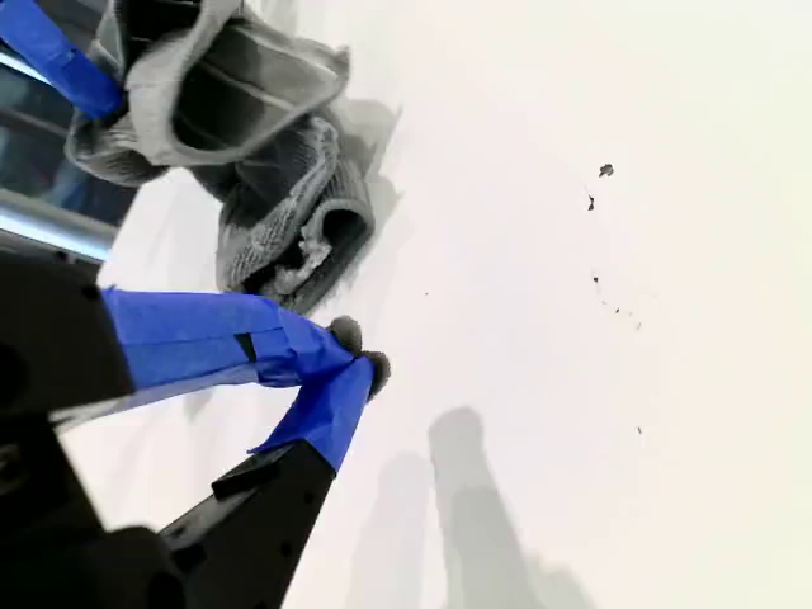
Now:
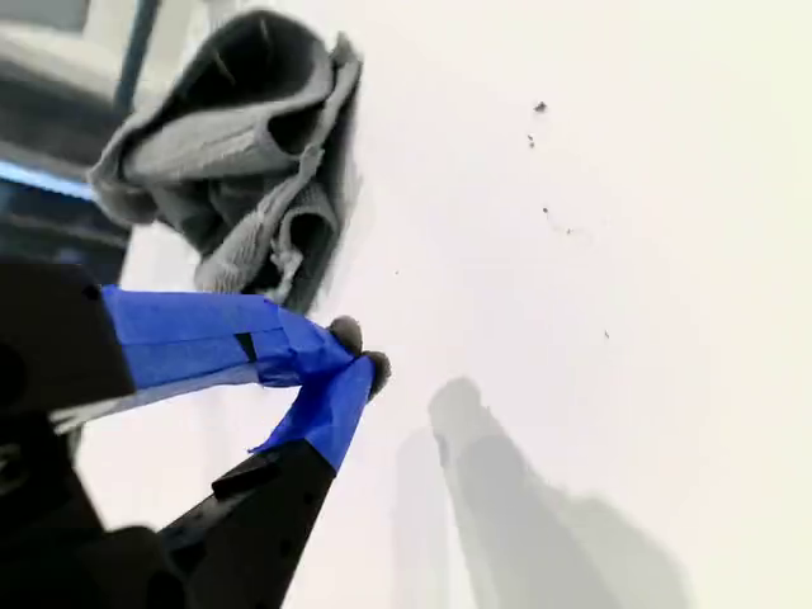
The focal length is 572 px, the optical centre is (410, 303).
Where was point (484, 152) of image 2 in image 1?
[535, 197]
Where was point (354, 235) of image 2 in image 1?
[387, 238]
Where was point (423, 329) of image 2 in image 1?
[438, 354]
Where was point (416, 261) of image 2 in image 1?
[445, 285]
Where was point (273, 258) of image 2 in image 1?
[301, 244]
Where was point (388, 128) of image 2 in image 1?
[442, 141]
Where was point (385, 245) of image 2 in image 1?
[416, 258]
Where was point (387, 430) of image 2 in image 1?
[383, 442]
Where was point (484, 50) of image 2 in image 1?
[556, 92]
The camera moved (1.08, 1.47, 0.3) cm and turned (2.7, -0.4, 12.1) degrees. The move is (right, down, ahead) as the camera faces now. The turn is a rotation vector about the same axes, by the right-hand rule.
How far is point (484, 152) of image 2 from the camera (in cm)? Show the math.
Match in image 1: (535, 197)
Lens distortion: small
Without the rotation = (535, 197) rotated by (-2.7, 0.4, -12.1) degrees = (516, 200)
Disparity in y = 200 - 152 = 48 px
Pixels from centre = 200 - 303 = -103 px
Depth = (focal length * move down - pixels from centre * move ahead) / disparity = (572 * 1.47 - (-103) * 0.3) / 48 = (840.84 - (-30.9)) / 48 = 871.74 / 48 = 18.2 cm
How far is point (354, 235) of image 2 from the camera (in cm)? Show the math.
Match in image 1: (387, 238)
Lens distortion: small
Without the rotation = (387, 238) rotated by (-2.7, 0.4, -12.1) degrees = (381, 271)
Disparity in y = 271 - 235 = 36 px
Pixels from centre = 271 - 303 = -32 px
Depth = (focal length * move down - pixels from centre * move ahead) / disparity = (572 * 1.47 - (-32) * 0.3) / 36 = (840.84 - (-9.6)) / 36 = 850.44 / 36 = 23.6 cm
